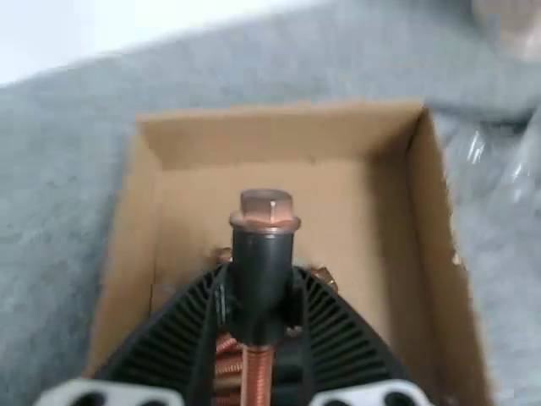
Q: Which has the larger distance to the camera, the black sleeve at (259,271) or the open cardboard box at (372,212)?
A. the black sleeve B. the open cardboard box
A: B.
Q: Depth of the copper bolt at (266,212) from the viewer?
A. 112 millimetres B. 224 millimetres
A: A.
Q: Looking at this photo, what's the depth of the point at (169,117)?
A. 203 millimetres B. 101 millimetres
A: A.
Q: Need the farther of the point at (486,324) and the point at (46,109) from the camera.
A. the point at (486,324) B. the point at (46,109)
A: B.
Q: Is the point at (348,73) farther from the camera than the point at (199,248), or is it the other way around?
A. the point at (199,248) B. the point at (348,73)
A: B.
